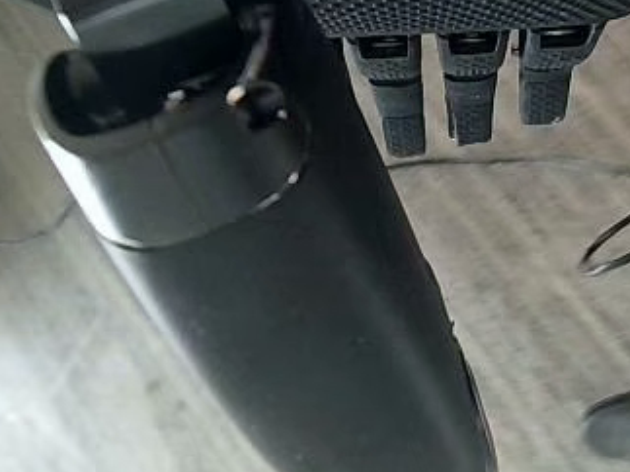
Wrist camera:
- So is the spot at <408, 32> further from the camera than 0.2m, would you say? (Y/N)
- N
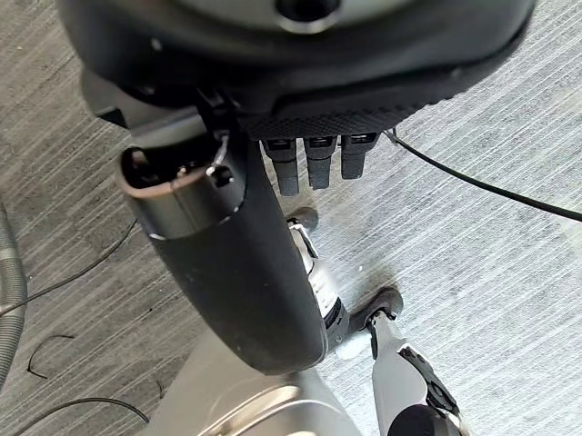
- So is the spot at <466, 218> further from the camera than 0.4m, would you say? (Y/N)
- Y
